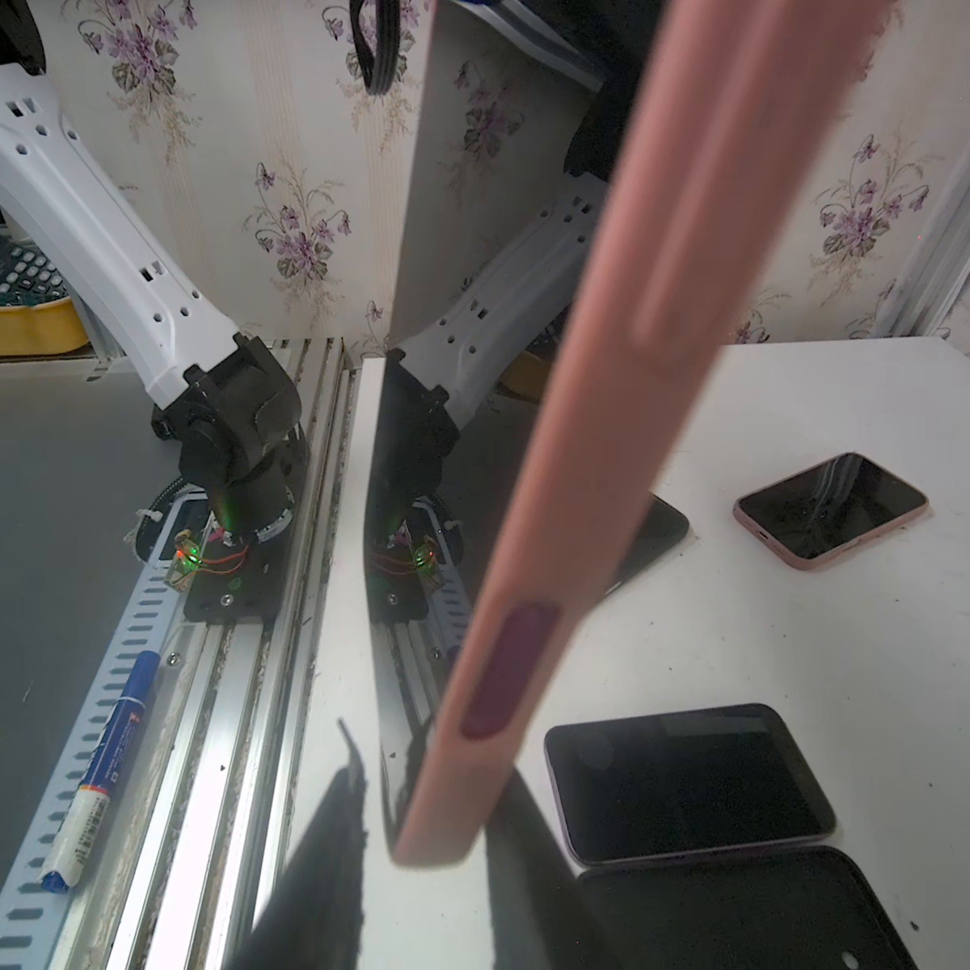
Need the phone at (x=685, y=782)'s length. Give it in cm. Tell me briefly.
The true length of the phone at (x=685, y=782), not its pixel size, is 14.8 centimetres.
